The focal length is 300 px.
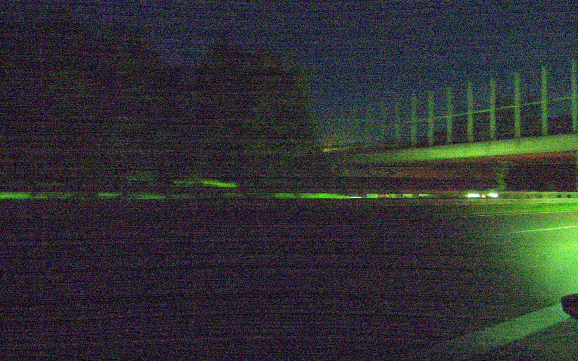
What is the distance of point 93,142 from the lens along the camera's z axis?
79.1ft

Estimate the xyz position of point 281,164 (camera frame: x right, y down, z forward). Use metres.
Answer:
(-1.02, -1.98, 32.84)

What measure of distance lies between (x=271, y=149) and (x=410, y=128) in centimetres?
1956

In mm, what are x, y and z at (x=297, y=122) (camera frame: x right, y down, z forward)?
(576, -5290, 27277)

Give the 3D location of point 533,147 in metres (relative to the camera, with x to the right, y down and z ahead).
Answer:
(22.63, -3.19, 27.69)

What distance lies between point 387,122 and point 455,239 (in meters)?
32.8

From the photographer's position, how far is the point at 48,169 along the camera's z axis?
2614 centimetres

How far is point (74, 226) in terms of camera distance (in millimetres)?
7853

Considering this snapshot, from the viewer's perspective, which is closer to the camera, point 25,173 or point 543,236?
point 543,236

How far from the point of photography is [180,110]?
24650 mm

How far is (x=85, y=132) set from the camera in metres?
23.5

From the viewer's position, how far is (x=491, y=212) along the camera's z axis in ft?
49.7

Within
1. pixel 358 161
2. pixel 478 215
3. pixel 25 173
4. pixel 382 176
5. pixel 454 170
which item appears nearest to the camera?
pixel 478 215

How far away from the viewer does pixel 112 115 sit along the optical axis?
2141 centimetres

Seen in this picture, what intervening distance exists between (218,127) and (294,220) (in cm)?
1628

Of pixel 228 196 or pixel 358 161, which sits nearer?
pixel 228 196

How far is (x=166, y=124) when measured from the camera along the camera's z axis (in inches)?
960

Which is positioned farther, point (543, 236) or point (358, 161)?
point (358, 161)

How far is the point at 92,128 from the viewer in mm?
23260

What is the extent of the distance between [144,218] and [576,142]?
33873 millimetres

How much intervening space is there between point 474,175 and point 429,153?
32.6m

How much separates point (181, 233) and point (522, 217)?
14.6 m

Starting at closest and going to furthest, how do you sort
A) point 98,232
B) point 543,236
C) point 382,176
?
point 98,232
point 543,236
point 382,176
